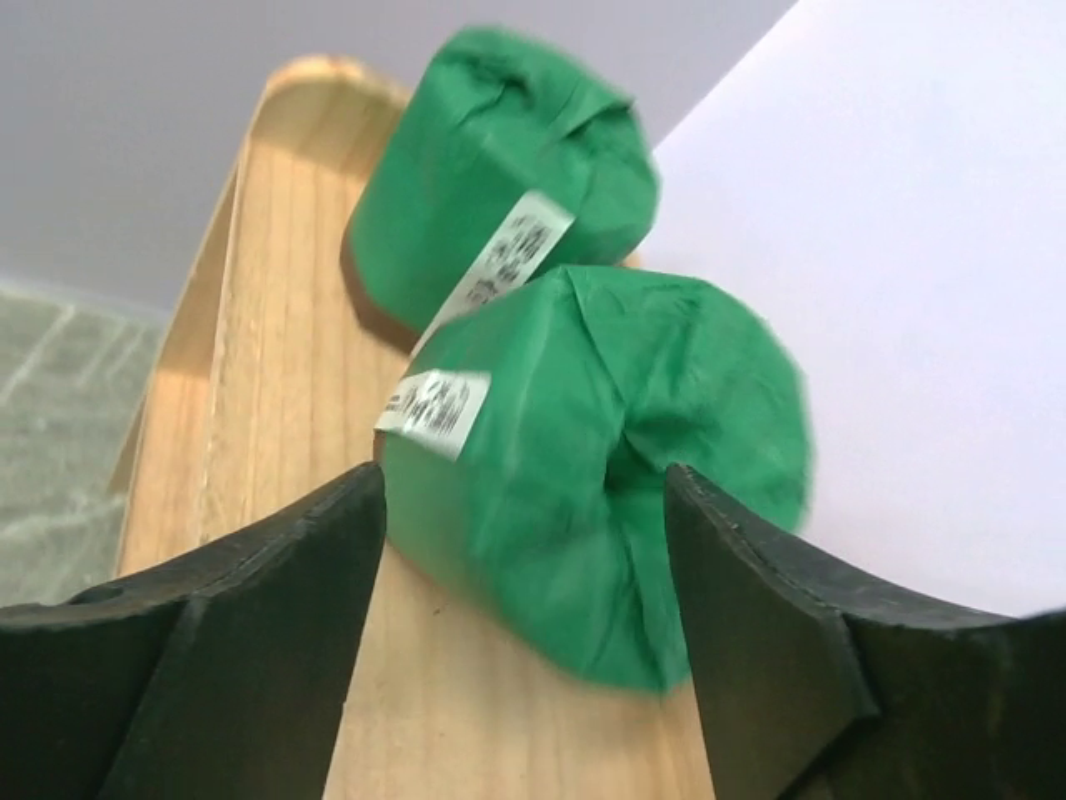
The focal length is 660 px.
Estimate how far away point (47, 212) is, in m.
0.56
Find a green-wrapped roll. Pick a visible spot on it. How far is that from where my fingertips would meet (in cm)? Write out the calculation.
Where the fingertips would meet: pixel (522, 477), depth ≈ 14.9 cm
Green-wrapped roll: pixel (517, 174), depth ≈ 22.2 cm
Ahead = object depth - fingertip depth = 22.2 - 14.9 = 7.3 cm
Right of the fingertips ≈ -0.4 cm
Down from the fingertips ≈ -9.4 cm
Straight-line distance = sqrt(ahead^2 + right^2 + down^2) = sqrt(7.3^2 + (-0.4)^2 + (-9.4)^2) = 11.9 cm
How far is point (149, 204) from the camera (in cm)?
57.4
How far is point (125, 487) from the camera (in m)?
0.58
